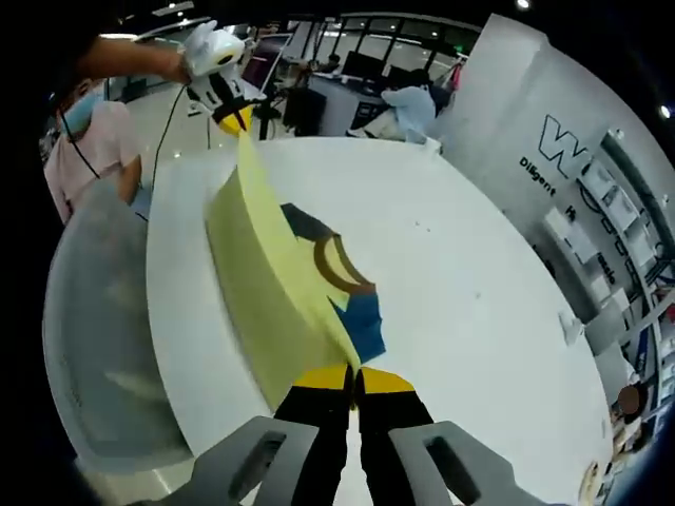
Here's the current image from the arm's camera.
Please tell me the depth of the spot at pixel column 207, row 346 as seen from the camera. 242 millimeters.
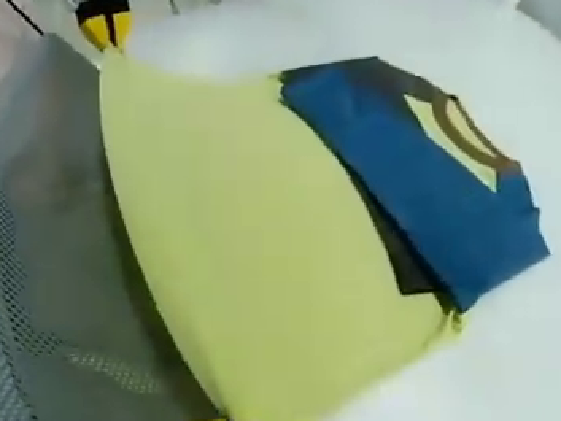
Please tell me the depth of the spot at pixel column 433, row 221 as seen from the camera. 285 millimeters.
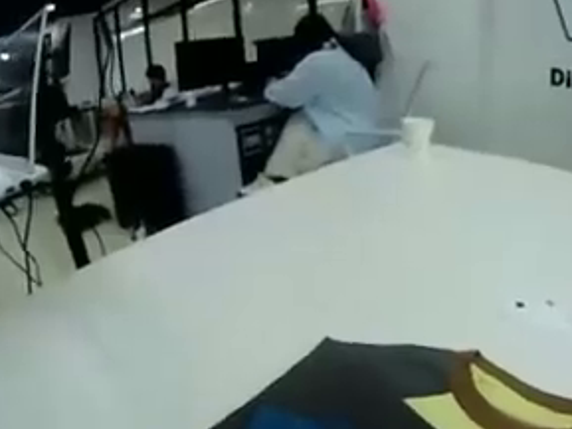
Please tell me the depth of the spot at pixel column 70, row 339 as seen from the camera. 374 millimeters.
